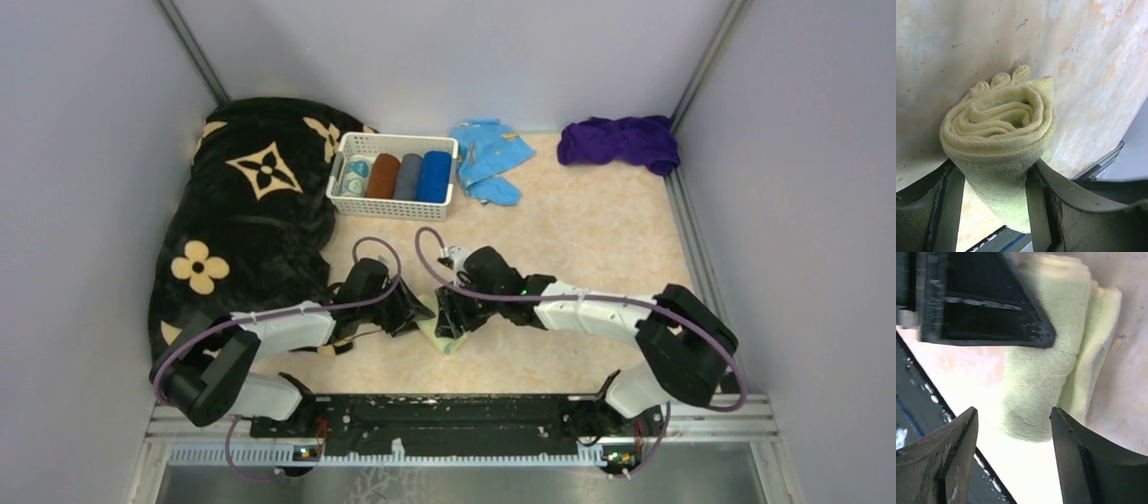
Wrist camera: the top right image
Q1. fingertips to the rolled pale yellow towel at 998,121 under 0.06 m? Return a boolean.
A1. True

